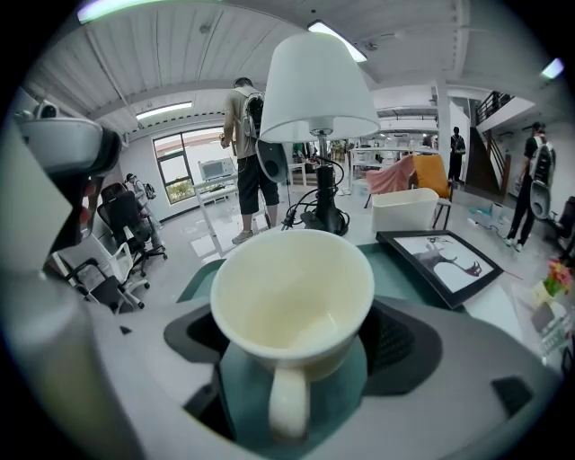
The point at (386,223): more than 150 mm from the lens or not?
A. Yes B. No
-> A
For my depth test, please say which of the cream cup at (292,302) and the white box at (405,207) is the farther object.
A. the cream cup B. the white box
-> B
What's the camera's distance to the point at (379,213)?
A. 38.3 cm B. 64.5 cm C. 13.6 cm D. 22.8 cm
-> D
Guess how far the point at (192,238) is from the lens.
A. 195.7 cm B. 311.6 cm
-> A
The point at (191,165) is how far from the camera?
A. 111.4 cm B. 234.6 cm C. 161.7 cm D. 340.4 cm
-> D
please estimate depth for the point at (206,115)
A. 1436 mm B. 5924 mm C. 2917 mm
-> C
